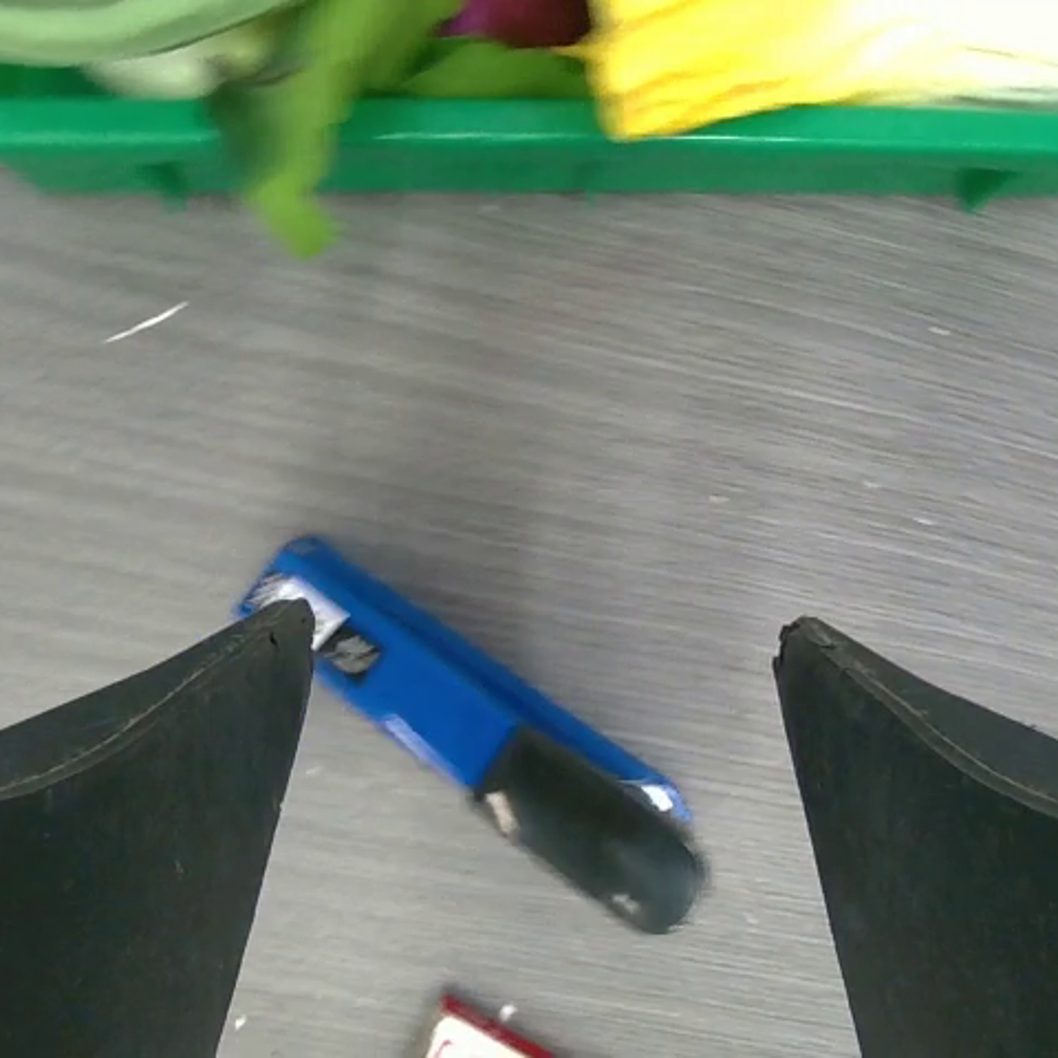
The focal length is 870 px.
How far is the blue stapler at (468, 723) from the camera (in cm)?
22.4
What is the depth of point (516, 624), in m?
0.271
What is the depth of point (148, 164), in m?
0.230
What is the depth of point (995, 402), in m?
0.289
